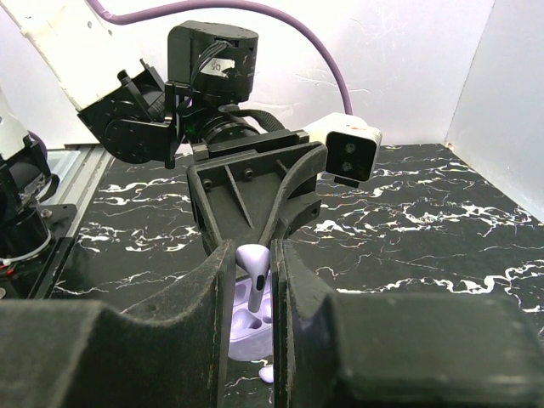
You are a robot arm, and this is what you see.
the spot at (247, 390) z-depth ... 30 cm
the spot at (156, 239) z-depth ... 46 cm
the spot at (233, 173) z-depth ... 22 cm
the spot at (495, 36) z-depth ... 63 cm
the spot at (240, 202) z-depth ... 21 cm
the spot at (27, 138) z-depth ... 37 cm
